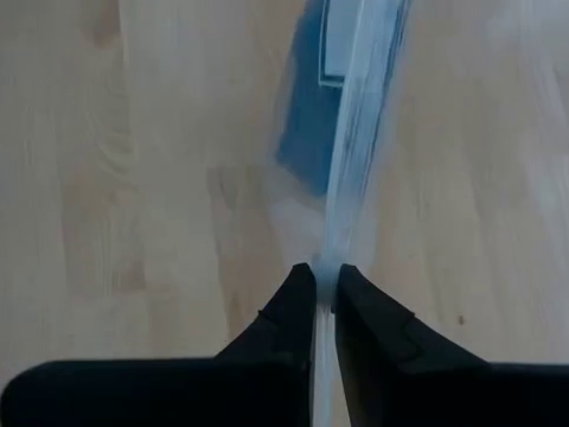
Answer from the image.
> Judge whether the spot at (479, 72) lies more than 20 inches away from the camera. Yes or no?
no
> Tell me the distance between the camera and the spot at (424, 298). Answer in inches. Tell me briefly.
9.4 inches from the camera.
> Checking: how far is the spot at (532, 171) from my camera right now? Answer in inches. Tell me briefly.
Maybe 10.3 inches.
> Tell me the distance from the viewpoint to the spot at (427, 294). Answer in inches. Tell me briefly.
9.4 inches.
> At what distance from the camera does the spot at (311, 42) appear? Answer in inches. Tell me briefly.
Around 10.1 inches.
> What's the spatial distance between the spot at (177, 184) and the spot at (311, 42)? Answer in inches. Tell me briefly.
Straight line: 5.1 inches.
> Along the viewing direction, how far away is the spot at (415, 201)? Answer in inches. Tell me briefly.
I'd estimate 9.8 inches.
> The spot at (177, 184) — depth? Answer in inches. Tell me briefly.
Depth: 9.1 inches.
